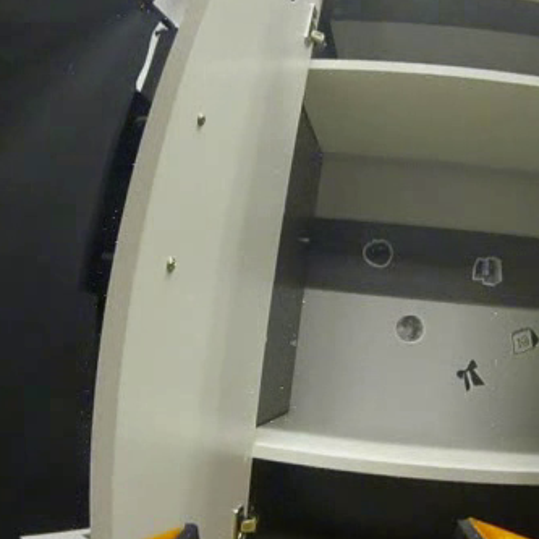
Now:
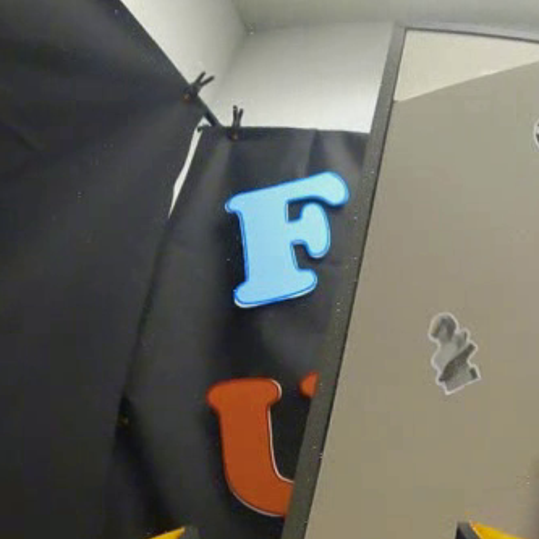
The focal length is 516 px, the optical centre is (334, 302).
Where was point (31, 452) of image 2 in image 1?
[27, 330]
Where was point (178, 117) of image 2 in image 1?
[137, 23]
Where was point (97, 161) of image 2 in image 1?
[64, 68]
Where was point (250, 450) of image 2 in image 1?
hidden
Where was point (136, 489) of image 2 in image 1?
hidden
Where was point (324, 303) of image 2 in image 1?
hidden
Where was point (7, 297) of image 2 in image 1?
out of view
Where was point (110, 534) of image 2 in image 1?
hidden
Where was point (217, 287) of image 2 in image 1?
hidden
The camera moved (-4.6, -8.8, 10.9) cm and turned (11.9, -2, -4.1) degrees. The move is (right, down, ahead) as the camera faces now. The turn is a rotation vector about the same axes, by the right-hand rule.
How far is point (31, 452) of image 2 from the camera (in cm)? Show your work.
Match in image 1: (27, 330)
Lens distortion: too large to triangulate
Depth ~ 71.2 cm
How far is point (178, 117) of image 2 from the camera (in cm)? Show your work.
Match in image 1: (137, 23)
Lens distortion: too large to triangulate
Depth ~ 106.3 cm
